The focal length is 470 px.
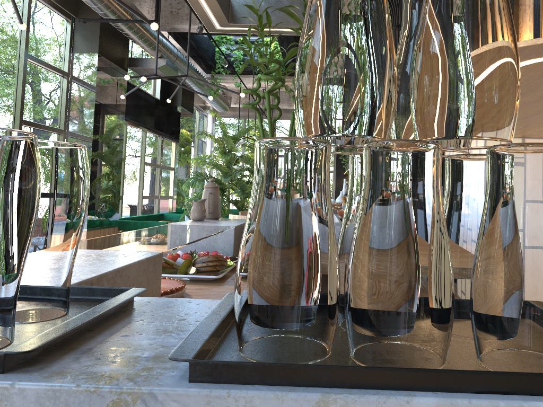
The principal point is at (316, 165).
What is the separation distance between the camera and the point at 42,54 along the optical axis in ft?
20.1

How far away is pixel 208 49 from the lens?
9.46 metres

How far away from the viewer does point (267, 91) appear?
7.53ft

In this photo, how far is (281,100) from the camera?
14.1 m

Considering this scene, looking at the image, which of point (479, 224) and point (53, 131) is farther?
point (53, 131)

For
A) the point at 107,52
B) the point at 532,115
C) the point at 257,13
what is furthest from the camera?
the point at 107,52

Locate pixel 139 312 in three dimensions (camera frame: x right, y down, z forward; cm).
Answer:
(-22, 19, 59)

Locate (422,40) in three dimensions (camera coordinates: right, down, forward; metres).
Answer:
(0.10, -0.12, 0.46)

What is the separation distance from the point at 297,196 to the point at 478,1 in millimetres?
244

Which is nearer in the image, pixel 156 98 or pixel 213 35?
pixel 156 98

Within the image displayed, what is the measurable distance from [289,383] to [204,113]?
47.4ft

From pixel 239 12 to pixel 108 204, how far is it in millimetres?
5512

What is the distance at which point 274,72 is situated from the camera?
2547mm

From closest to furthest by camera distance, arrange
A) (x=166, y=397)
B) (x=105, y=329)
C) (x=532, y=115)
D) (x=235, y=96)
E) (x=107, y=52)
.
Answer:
1. (x=166, y=397)
2. (x=105, y=329)
3. (x=532, y=115)
4. (x=107, y=52)
5. (x=235, y=96)

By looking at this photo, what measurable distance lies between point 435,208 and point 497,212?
59 mm

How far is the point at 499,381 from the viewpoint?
0.38 meters

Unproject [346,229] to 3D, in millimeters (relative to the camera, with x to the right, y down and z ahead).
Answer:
(35, 74, 552)

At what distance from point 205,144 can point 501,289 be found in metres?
14.7

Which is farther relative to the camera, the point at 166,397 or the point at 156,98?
the point at 156,98

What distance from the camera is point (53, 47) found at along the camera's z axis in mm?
6372

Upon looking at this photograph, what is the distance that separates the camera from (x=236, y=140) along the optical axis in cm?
1166

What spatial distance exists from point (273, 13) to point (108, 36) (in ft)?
17.5

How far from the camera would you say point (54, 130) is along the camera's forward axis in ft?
20.9
